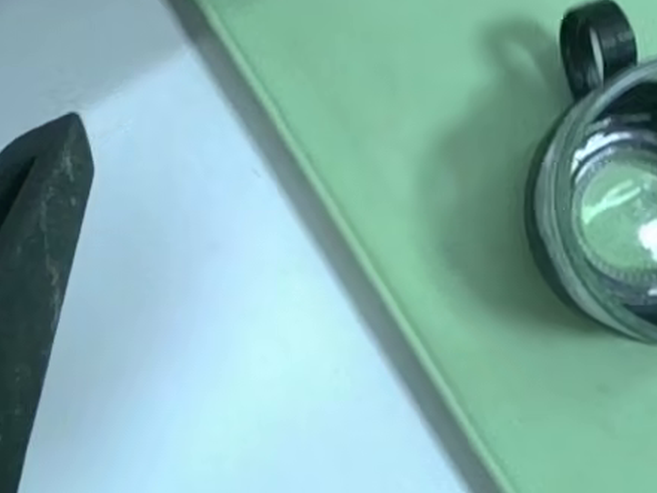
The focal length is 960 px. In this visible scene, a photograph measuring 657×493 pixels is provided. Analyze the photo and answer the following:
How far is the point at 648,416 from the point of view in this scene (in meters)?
0.285

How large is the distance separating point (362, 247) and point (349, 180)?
0.020 metres

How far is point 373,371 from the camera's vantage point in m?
0.285

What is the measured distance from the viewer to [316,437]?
28.3 centimetres

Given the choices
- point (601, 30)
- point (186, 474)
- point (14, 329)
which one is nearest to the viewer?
point (14, 329)

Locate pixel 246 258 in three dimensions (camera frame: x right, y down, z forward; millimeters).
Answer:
(-24, 3, 286)

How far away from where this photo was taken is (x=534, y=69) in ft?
0.955

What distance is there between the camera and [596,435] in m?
0.284

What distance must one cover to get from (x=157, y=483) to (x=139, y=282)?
5.7 centimetres

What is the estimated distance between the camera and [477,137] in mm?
289

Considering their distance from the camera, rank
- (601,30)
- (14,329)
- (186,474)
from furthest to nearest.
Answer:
(186,474) > (601,30) > (14,329)

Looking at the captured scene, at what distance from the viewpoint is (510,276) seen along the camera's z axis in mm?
286

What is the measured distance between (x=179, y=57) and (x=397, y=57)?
0.066 metres

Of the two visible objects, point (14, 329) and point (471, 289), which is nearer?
point (14, 329)

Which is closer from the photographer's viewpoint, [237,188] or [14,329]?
[14,329]

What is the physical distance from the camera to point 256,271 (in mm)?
286

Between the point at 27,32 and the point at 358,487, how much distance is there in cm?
16.7

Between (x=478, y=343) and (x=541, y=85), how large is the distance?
0.081m

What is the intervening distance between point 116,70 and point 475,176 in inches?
4.43

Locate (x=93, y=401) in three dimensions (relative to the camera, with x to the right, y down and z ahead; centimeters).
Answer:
(-6.7, 4.4, 28.2)

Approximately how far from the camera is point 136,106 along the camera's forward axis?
288mm

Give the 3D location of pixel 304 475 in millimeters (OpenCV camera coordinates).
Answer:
(-6, 66, 282)
